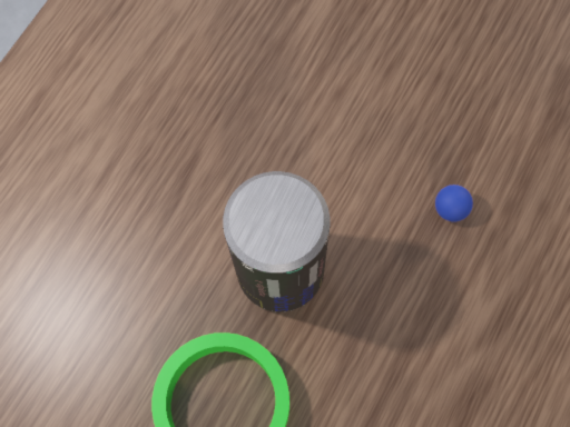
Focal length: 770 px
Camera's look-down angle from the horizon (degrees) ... 71
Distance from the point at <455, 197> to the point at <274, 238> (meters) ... 0.173
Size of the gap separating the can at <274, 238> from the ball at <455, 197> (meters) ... 0.094
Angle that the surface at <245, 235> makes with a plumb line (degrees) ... 90
